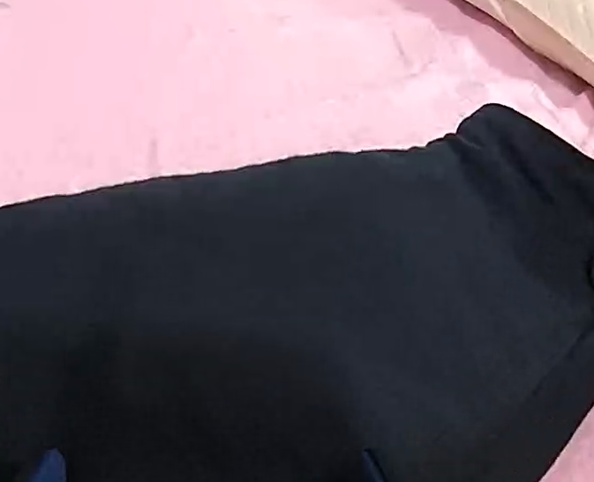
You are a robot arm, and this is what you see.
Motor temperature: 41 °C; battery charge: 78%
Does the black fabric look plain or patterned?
Plain, with no pattern

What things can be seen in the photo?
A black garment on a pink cloth, part of a cream-coloured item in the corner, and two blue gripper tips.

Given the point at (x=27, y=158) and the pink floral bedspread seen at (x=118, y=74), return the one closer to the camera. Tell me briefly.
the point at (x=27, y=158)

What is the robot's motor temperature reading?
The motor temperature is 41 °C.

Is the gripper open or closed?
Open

